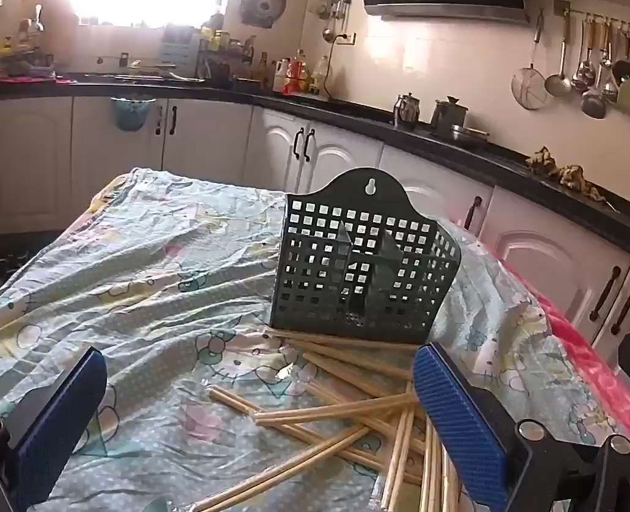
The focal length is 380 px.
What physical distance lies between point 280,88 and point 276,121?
1.754ft

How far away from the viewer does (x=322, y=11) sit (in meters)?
1.955

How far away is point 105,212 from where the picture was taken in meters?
0.531

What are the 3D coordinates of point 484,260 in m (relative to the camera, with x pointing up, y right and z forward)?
(-0.010, 0.328, 0.674)

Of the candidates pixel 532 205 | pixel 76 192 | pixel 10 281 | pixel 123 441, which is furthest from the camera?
pixel 76 192

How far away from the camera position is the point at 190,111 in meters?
1.485

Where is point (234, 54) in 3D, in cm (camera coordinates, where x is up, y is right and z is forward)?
(115.5, -42.7, 190.2)

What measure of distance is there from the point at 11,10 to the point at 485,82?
2.219 m

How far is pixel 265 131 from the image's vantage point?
5.258ft

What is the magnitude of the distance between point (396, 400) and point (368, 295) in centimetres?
11.1

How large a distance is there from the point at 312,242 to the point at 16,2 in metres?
2.033

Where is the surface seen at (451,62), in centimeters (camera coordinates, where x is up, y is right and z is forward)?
(82.3, 62.4, 141.1)

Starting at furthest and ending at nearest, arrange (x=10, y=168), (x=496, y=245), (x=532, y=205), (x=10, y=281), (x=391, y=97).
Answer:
1. (x=391, y=97)
2. (x=10, y=168)
3. (x=496, y=245)
4. (x=532, y=205)
5. (x=10, y=281)

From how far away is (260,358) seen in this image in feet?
1.067

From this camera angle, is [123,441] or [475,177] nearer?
[123,441]

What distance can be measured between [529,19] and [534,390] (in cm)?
138.8

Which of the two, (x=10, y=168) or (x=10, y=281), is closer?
(x=10, y=281)

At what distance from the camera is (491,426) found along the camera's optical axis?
7.5 centimetres

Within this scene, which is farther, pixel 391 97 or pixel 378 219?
pixel 391 97

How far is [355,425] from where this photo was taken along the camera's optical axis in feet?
0.896

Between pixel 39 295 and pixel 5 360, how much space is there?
3.81 inches

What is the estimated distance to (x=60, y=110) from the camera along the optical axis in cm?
113.9

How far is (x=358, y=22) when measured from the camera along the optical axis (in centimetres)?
178.4
